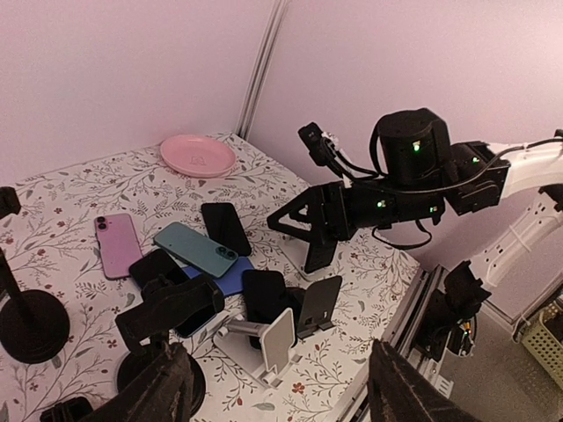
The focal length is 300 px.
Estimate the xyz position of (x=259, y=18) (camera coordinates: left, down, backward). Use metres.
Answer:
(0.053, -0.540, -0.745)

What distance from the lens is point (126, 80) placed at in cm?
57.3

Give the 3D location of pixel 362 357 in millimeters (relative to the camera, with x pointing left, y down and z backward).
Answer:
(-137, 244, -433)

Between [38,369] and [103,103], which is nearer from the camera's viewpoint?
[38,369]

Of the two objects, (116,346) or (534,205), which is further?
(534,205)

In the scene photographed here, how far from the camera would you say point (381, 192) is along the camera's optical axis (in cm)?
31.8

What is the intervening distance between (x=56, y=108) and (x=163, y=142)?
0.29 m

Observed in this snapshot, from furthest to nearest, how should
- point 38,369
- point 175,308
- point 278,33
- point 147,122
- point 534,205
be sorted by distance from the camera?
point 278,33
point 147,122
point 534,205
point 38,369
point 175,308

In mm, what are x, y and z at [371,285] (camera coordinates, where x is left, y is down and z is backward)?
(-190, 160, -580)

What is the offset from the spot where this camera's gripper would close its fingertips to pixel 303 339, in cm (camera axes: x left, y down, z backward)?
(-3.9, 15.4, -34.1)

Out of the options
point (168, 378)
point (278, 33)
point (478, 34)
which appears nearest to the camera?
point (168, 378)

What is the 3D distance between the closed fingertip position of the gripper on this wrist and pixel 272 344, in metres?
0.26

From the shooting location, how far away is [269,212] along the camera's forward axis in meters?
0.67

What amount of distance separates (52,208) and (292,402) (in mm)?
535

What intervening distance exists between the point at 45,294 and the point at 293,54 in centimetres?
82.1

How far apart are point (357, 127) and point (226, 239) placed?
0.45m

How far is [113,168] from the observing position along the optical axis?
2.029 ft

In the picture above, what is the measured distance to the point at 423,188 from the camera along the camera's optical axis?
0.29m

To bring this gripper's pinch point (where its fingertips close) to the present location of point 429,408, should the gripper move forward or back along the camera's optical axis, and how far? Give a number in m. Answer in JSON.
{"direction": "back", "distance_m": 0.040}

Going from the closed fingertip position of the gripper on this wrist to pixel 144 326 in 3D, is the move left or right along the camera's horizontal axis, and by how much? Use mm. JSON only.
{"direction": "left", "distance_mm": 89}

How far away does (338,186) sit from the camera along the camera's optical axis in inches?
12.44

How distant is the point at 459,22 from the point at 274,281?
0.68 m

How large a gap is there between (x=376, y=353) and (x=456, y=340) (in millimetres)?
574

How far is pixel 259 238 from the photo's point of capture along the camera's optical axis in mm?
594

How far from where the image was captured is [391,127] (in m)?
0.28

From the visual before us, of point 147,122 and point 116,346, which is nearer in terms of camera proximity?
point 116,346

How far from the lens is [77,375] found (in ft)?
0.90
